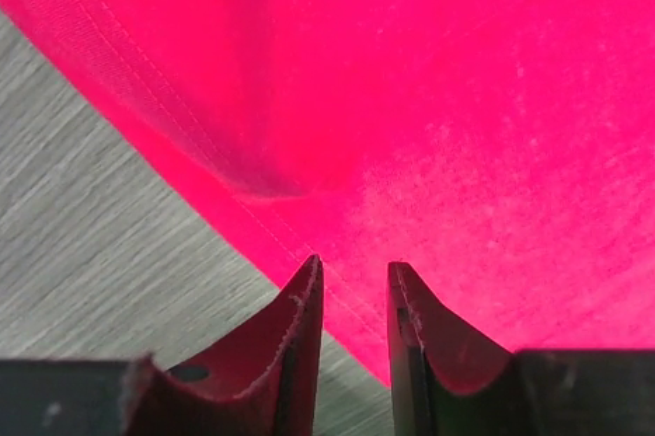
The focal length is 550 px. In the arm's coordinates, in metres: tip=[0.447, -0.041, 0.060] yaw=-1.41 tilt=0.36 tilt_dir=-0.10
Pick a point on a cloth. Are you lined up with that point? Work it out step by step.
Cloth: pixel (526, 80)
Where the gripper would land: (346, 192)
Offset right in the image: about 0.056 m
Offset up in the image: about 0.038 m
Image right, in the arm's axes = (cos(yaw), sin(yaw)) = (cos(-1.41), sin(-1.41)) = (0.160, -0.987)
Image up, in the arm's axes = (-sin(yaw), cos(yaw)) = (0.987, 0.160)
Move = offset right * image right + offset up * image up = 0.056 * (0.160, -0.987) + 0.038 * (0.987, 0.160) = (0.046, -0.049) m
New position = tip + move = (0.447, -0.041) + (0.046, -0.049) = (0.493, -0.090) m
Length of the move = sqrt(0.046^2 + (-0.049)^2) = 0.067 m
Lined up (within 0.02 m)? 0.067 >= 0.02, so no
